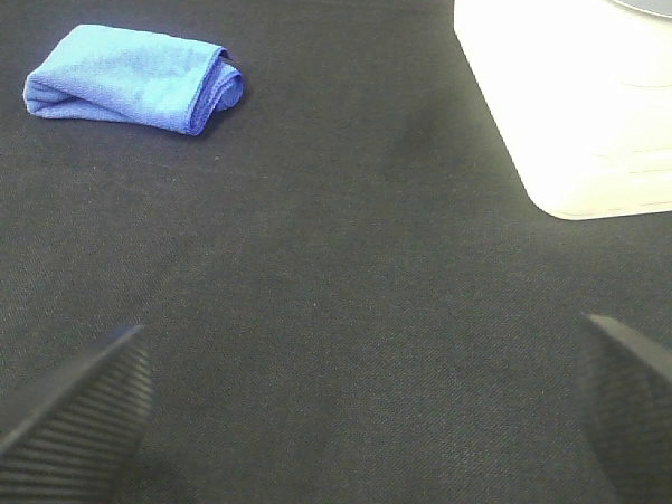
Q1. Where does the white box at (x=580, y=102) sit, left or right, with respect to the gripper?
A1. right

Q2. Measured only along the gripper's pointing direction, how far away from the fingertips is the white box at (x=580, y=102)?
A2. ~23.4 centimetres

